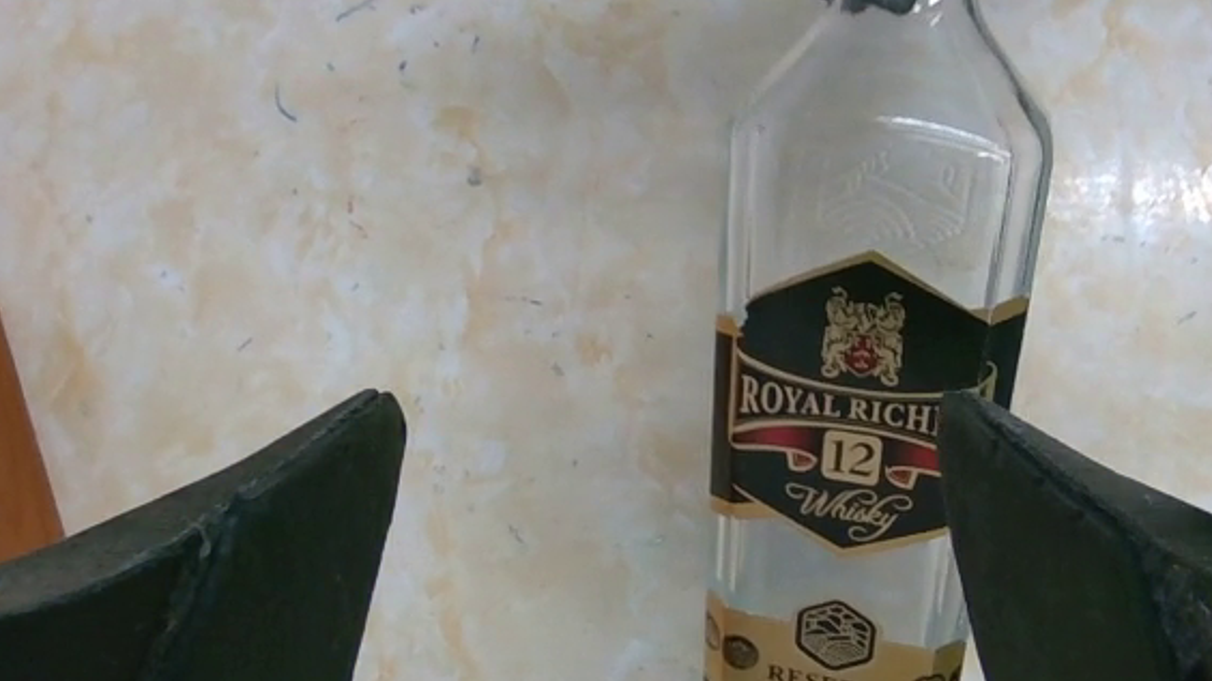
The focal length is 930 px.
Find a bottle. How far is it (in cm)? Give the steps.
Pixel: (888, 179)
Edges: (718, 345), (1015, 367)
Span in pixels = sqrt((1015 - 718)**2 + (367 - 345)**2) = 298 px
Physical span ~ 5.8 cm
Depth = focal length * physical span / span in pixels = 930 * 5.8 / 298 = 18.1 cm
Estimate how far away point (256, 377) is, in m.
0.377
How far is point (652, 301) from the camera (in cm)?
33.8
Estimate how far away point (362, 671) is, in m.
0.339
